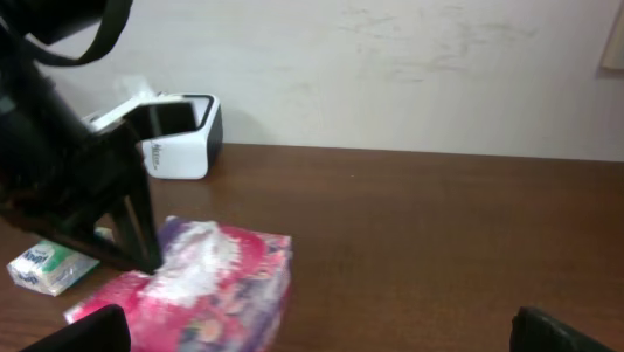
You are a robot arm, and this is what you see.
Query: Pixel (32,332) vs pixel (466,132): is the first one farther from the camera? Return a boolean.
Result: False
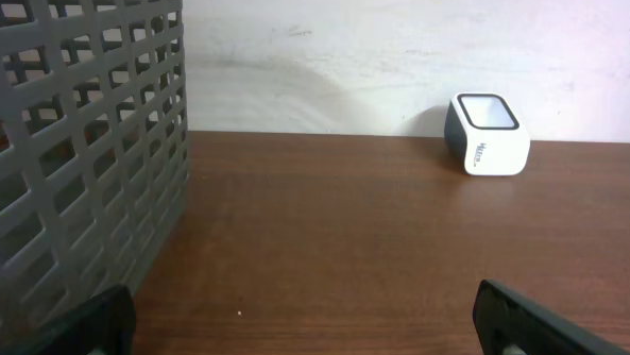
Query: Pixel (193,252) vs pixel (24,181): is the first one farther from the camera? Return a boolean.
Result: True
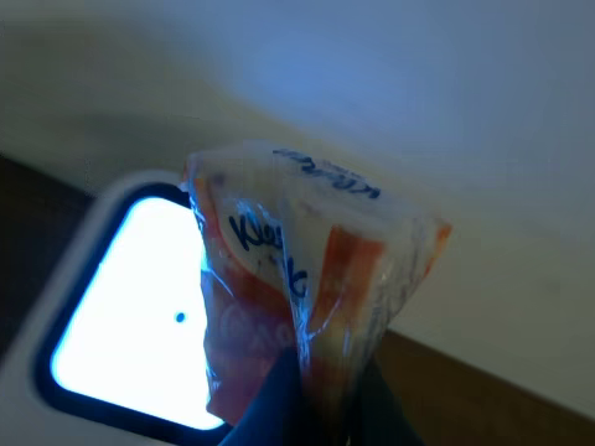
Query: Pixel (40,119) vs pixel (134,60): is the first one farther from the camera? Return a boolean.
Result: True
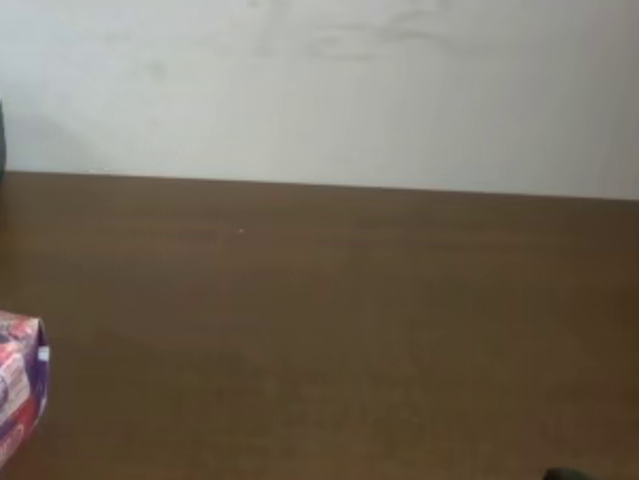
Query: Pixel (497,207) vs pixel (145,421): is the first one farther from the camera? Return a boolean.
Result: True
